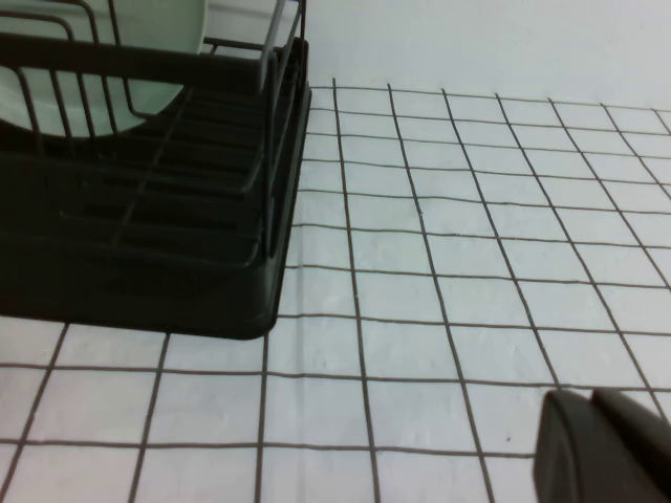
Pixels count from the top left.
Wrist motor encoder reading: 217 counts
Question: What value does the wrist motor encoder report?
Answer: 217 counts

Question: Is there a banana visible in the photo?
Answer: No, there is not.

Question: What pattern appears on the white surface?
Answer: The white surface bears a grid of thin dark lines.

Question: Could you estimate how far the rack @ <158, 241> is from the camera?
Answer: 13.6 inches

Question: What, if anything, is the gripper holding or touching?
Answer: Nothing visible.

